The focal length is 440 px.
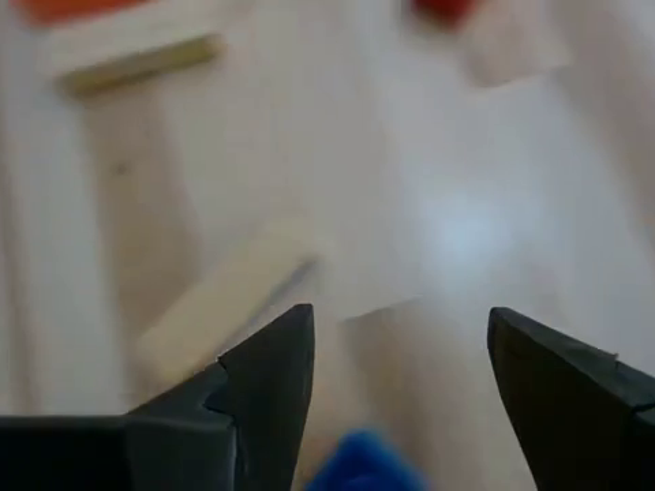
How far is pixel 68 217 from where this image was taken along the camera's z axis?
0.202 m

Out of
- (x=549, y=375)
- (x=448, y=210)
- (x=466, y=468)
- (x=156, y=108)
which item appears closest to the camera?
(x=549, y=375)

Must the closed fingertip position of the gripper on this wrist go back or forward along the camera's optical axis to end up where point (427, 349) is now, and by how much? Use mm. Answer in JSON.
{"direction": "forward", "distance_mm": 64}

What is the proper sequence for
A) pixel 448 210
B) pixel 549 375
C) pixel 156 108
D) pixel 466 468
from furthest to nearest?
1. pixel 156 108
2. pixel 448 210
3. pixel 466 468
4. pixel 549 375

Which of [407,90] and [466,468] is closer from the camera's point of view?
[466,468]

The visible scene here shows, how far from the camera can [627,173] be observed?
176 millimetres

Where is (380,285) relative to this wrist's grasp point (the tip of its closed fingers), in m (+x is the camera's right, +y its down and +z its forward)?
(0.002, -0.003, 0.072)

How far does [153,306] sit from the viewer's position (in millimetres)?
189

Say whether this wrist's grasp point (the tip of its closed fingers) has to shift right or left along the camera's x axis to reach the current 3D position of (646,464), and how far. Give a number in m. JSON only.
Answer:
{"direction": "right", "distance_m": 0.019}

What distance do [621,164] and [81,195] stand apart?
23.5cm

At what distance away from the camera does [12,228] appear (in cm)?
20.3

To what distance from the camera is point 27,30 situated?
22.5 cm

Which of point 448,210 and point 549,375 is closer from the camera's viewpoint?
point 549,375

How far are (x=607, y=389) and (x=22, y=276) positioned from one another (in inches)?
8.63

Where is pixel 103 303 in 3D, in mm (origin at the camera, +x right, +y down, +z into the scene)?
(-93, 24, 191)

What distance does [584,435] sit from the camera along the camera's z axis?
0.063 meters

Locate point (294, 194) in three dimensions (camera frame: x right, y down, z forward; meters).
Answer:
(-0.014, -0.022, 0.192)

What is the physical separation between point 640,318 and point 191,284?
182mm

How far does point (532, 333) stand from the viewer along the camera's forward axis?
0.269 feet

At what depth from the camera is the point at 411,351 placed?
0.566ft

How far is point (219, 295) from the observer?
0.566 ft

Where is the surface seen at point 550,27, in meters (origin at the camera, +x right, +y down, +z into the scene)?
(0.103, -0.100, 0.194)

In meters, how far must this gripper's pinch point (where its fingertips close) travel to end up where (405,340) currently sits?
0.069

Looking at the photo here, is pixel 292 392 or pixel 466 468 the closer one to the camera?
pixel 292 392

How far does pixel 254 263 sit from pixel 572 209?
5.19 inches

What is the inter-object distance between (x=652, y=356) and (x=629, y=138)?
9.2cm

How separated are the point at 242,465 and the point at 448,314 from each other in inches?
4.94
